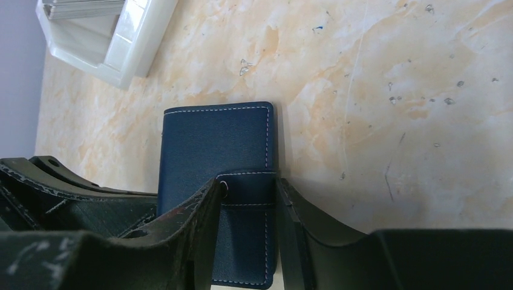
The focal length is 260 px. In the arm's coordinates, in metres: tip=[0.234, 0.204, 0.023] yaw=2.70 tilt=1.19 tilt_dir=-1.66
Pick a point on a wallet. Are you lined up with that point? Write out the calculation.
Wallet: pixel (218, 137)
Going straight down, the gripper lands at: (249, 182)
Error right in the picture ≈ -0.020 m
Error up in the picture ≈ 0.027 m
Picture right, in the arm's axes = (cos(yaw), sin(yaw)) = (cos(2.70), sin(2.70)) = (-0.904, 0.427)
Picture up, in the arm's axes = (-sin(yaw), cos(yaw)) = (-0.427, -0.904)
Move = error right · picture right + error up · picture up = -0.020 · (-0.904, 0.427) + 0.027 · (-0.427, -0.904) = (0.007, -0.033) m
Goal = tip + move = (0.234, 0.204) + (0.007, -0.033) = (0.241, 0.171) m
Distance to move = √(0.007² + (-0.033)²) = 0.034 m
Lined up (within 0.02 m)? 0.034 ≥ 0.02, so no
